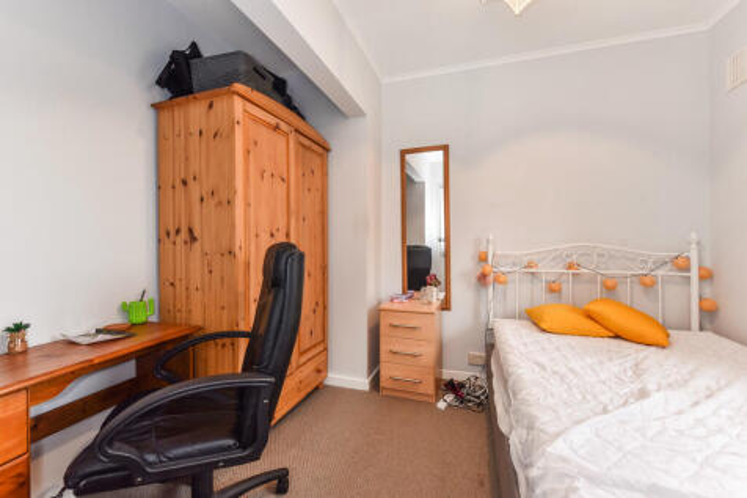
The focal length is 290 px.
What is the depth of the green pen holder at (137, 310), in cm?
163.0
